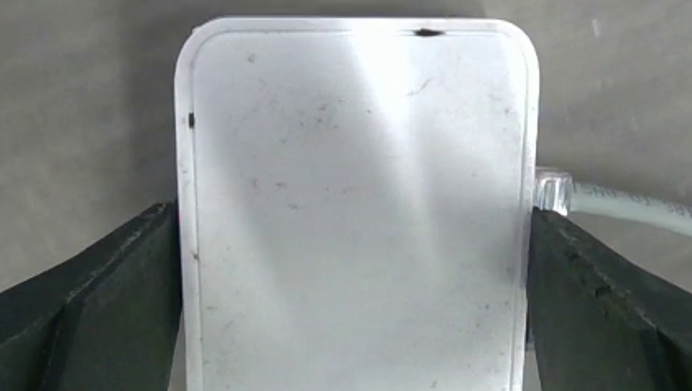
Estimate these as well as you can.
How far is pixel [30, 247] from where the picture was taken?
15.5 centimetres from the camera.
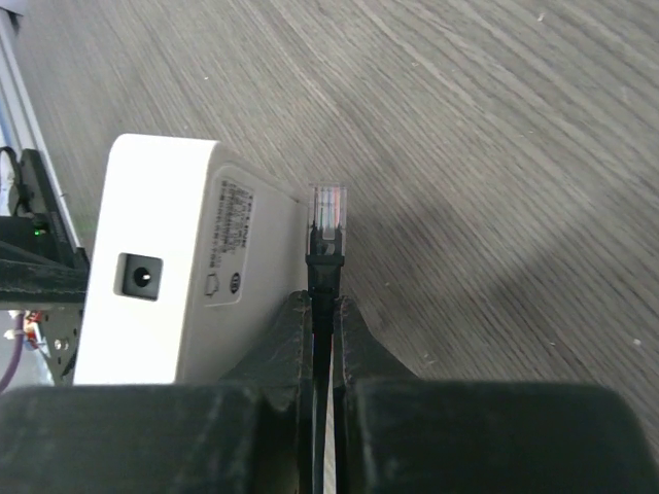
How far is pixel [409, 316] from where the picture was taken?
15.9 centimetres from the camera.
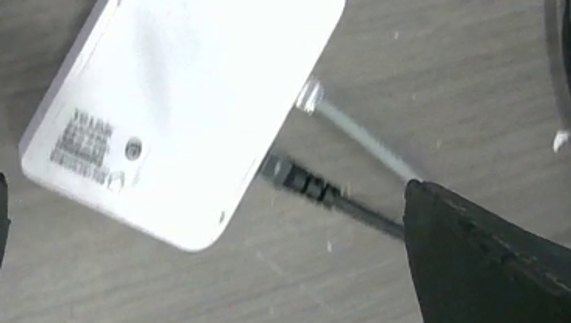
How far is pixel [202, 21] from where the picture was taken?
20.5 centimetres from the camera.
